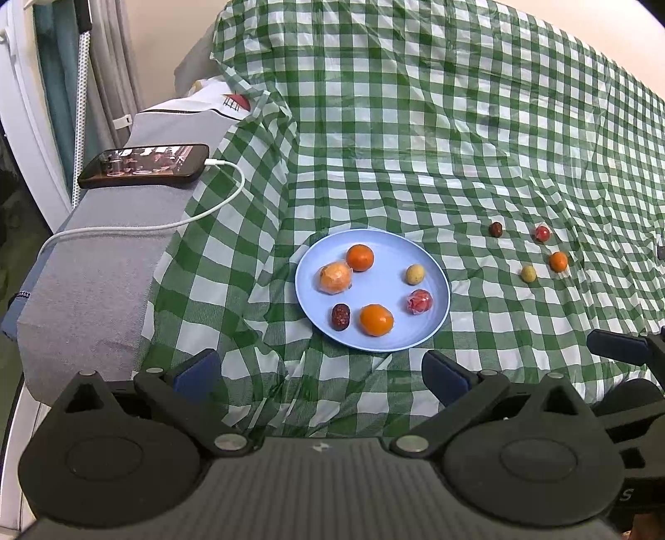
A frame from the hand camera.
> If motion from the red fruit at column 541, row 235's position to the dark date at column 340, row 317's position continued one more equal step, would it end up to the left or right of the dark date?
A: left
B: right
A: left
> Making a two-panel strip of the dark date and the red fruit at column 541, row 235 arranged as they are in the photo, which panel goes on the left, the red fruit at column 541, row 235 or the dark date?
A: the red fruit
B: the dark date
B: the dark date
